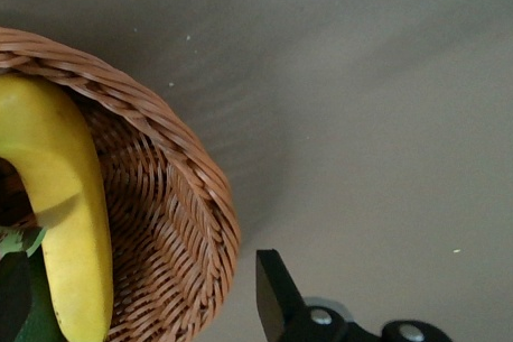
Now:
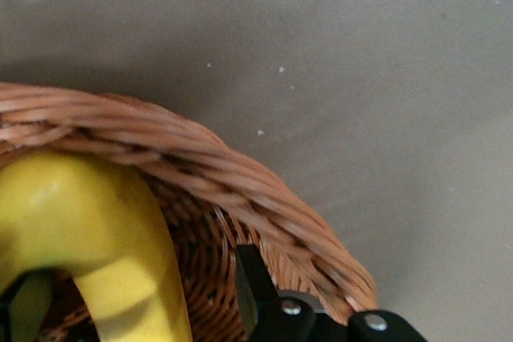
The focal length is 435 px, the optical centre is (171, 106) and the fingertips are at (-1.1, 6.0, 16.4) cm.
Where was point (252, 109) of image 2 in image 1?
[166, 66]
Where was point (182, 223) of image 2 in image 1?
[108, 149]
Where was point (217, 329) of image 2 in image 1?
[132, 239]
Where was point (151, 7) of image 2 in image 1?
out of view
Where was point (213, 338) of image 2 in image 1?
[128, 245]
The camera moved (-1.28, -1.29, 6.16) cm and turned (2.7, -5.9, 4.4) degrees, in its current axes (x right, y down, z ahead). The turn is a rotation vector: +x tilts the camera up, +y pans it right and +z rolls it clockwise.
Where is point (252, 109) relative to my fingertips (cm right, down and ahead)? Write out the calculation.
Match in image 1: (166, 66)
Lens distortion: small
Without the rotation = (166, 66) rotated by (-2.7, 5.9, -4.4) degrees = (209, 85)
Shift in x = 209 - 252 = -43 px
Pixels from centre = 209 - 171 = 38 px
Depth = (focal length * move right - pixels from centre * move ahead) / shift = (435 * (-1.28) - 38 * 6.16) / (-43) = (-556.8 - 234.08) / (-43) = -790.88 / (-43) = 18.4 cm
Right of the camera = (x - centre x) * depth / focal length = (252 - 171) * 18.4 / 435 = 3.4 cm
Down from the camera = (y - centre y) * depth / focal length = (109 - 106) * 18.4 / 435 = 0.1 cm
Offset = (right, down, depth) - fingertips = (3.4, 0.1, 18.4) - (-1.1, 6.0, 16.4) = (4.5, -5.9, 2.0) cm
Is that point where the fingertips would close? no
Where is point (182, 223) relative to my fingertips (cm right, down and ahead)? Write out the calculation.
Match in image 1: (108, 149)
Lens distortion: small
Without the rotation = (108, 149) rotated by (-2.7, 5.9, -4.4) degrees = (157, 172)
Shift in y = 172 - 223 = -51 px
Pixels from centre = 172 - 106 = 66 px
Depth = (focal length * move down - pixels from centre * move ahead) / shift = (435 * (-1.29) - 66 * 6.16) / (-51) = (-561.15 - 406.56) / (-51) = -967.71 / (-51) = 19.0 cm
Right of the camera = (x - centre x) * depth / focal length = (182 - 171) * 19.0 / 435 = 0.5 cm
Down from the camera = (y - centre y) * depth / focal length = (223 - 106) * 19.0 / 435 = 5.1 cm
Offset = (right, down, depth) - fingertips = (0.5, 5.1, 19.0) - (-1.1, 6.0, 16.4) = (1.6, -0.9, 2.6) cm
Is that point where the fingertips would close? no
